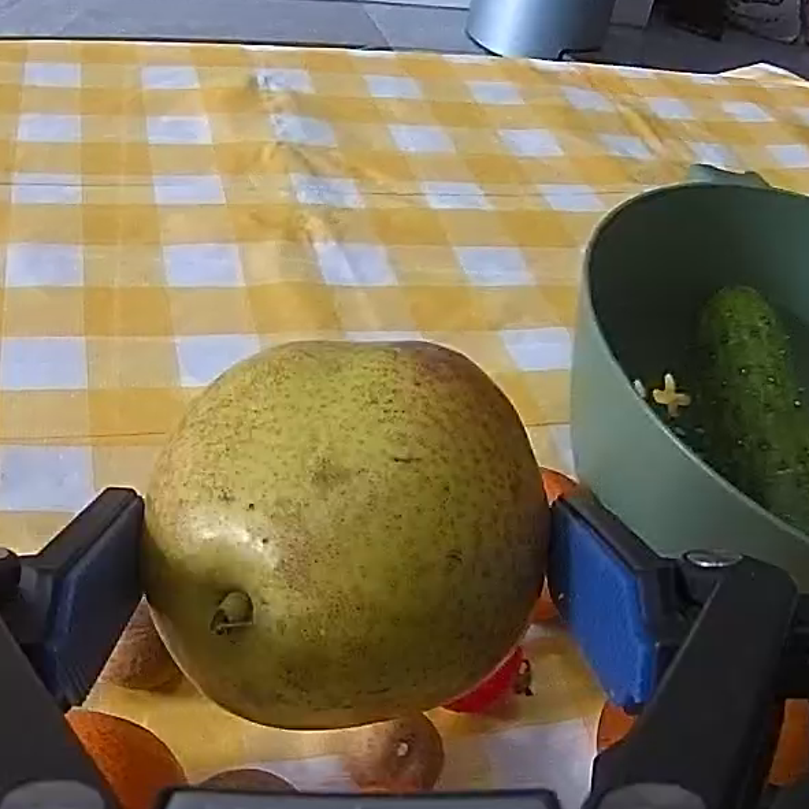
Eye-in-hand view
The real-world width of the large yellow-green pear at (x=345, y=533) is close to 5.3 cm.
